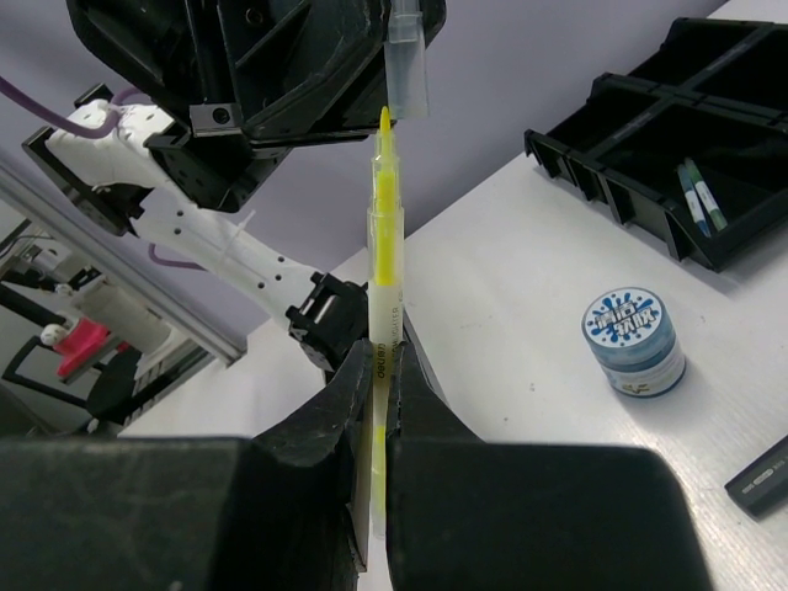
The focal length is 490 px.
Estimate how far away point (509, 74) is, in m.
0.746
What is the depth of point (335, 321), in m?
0.501
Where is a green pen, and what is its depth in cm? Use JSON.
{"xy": [702, 187], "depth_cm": 49.5}
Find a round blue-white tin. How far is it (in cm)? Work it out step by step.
Position in the image: (628, 326)
Edge pixels: (611, 290), (657, 394)
Size in pixels = sqrt((657 - 611)^2 + (394 - 290)^2) = 114 px
Actual size ≈ 9.1 cm
Depth = focal length * actual size / size in pixels = 490 * 9.1 / 114 = 39.1 cm
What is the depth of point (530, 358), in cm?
49.3
